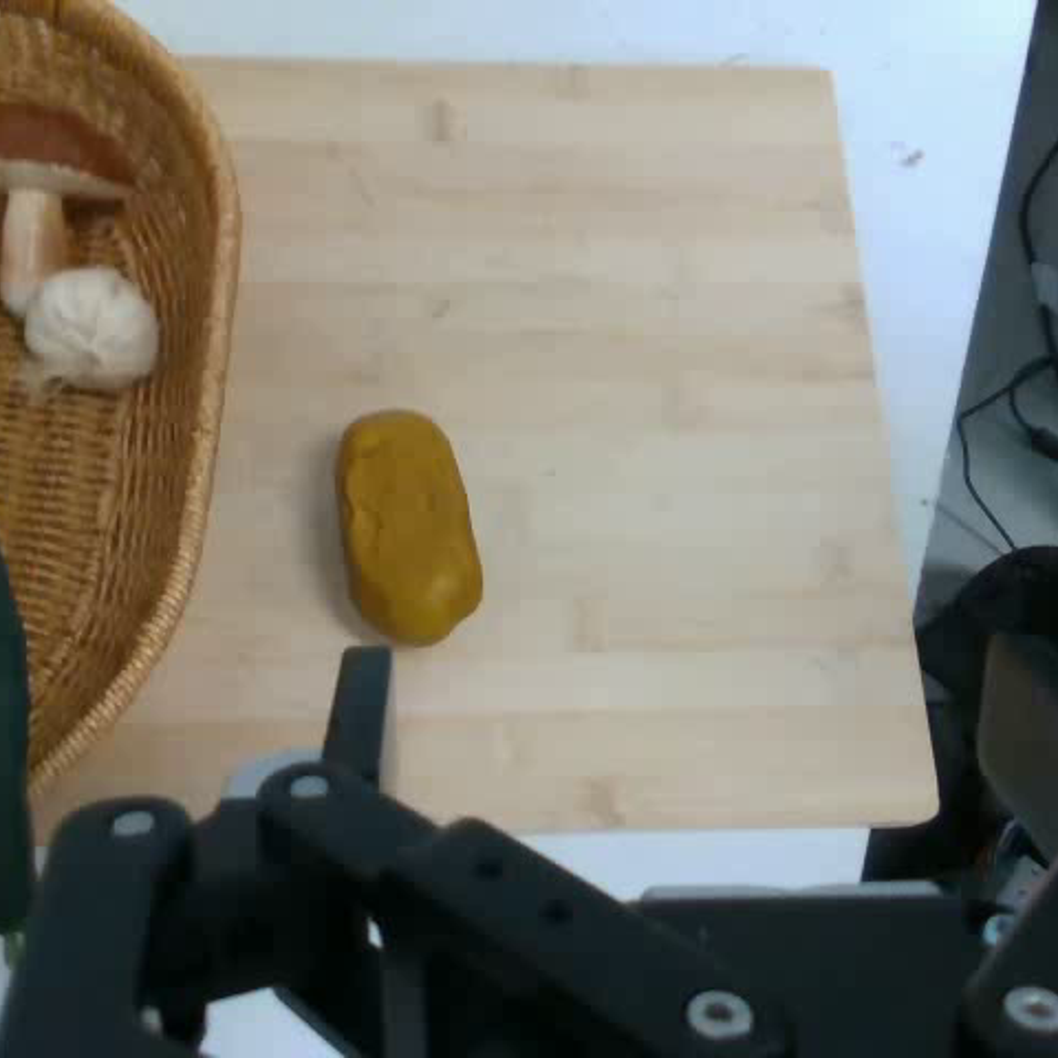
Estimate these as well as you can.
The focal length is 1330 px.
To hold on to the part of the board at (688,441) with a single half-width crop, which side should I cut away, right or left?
Left.
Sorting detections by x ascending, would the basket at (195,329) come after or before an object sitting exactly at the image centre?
Before.
